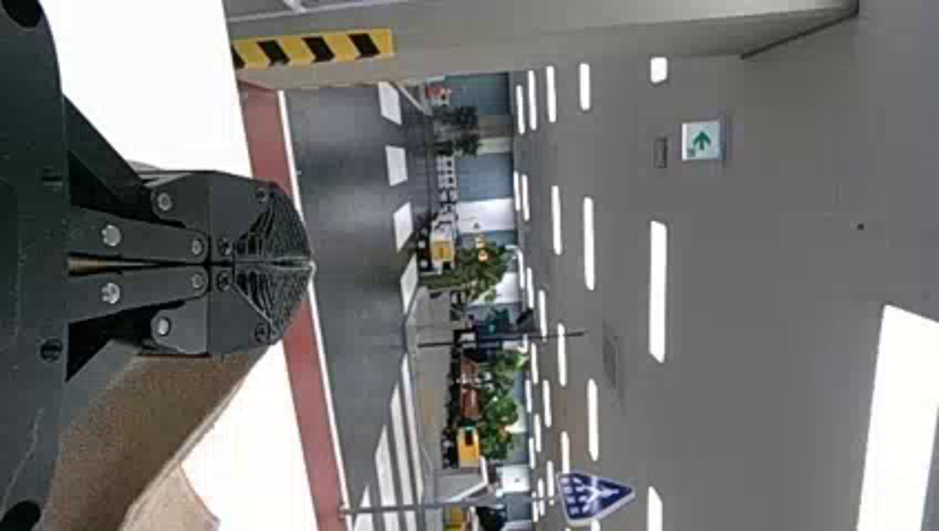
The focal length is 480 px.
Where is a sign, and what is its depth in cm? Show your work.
Pixel: (594, 496)
Edges: (561, 498), (634, 498)
Span in pixels = 634 − 561 = 73 px
Actual span ≈ 48.7 cm
Depth = focal length × actual span ÷ span in pixels = 480 × 48.7 ÷ 73 = 320.2 cm
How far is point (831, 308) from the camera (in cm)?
220.6
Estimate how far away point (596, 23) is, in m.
1.922
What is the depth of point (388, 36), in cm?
194.1
